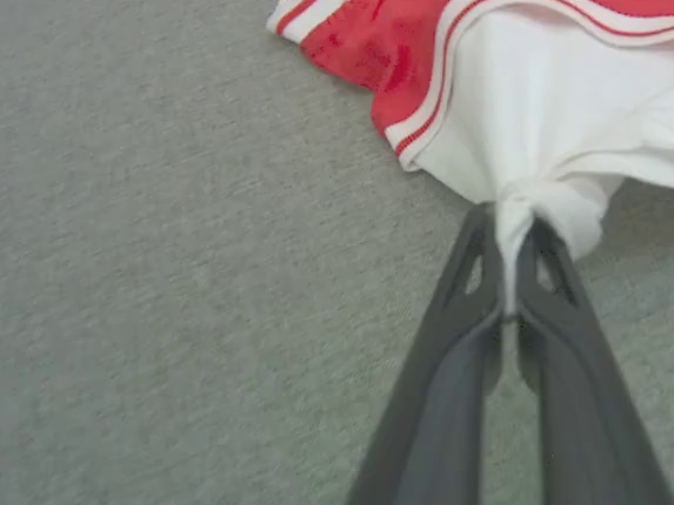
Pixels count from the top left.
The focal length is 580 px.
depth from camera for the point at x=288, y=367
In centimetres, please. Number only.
16.2
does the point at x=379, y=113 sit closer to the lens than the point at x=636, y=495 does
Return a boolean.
False
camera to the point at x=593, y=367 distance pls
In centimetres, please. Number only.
6.7
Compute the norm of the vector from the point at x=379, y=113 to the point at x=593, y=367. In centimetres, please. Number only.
13.2
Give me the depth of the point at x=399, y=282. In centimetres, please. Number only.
16.0
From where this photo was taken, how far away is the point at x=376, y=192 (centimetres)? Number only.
17.4
